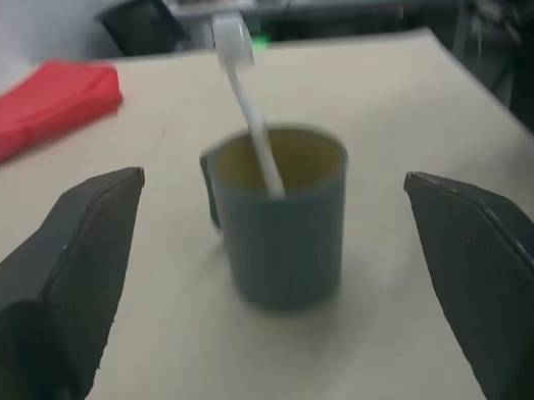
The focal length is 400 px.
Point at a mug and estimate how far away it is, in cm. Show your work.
Location: (283, 242)
Opposite edges: (221, 229), (343, 205)
Size in the image = √((343 − 221)² + (229 − 205)²) = 124 px
Real size ≈ 7.4 cm
Depth = focal length × real size ÷ size in the image = 400 × 7.4 ÷ 124 = 23.9 cm
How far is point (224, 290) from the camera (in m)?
0.273
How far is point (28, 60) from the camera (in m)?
0.818
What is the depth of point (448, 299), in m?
0.082
